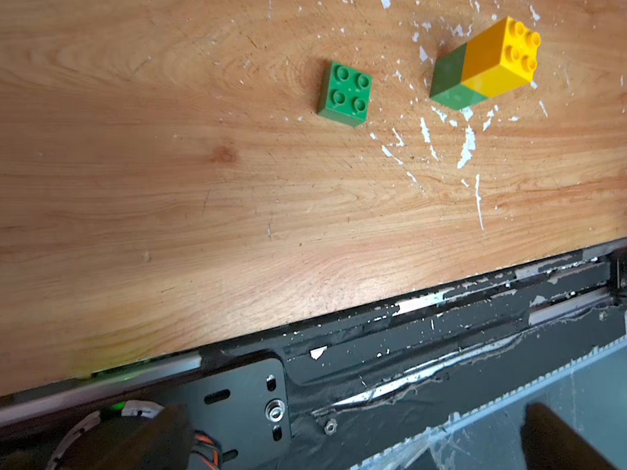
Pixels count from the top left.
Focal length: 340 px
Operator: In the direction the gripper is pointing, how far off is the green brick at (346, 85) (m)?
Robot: The green brick at (346, 85) is 0.191m ahead.
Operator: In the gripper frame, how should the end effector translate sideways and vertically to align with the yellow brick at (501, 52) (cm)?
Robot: Shift 9.7cm to the right and 8.4cm up.
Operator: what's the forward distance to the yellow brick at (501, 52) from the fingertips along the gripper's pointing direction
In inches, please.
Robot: Around 7.3in to go.
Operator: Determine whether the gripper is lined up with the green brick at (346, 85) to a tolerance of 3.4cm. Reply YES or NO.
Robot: NO
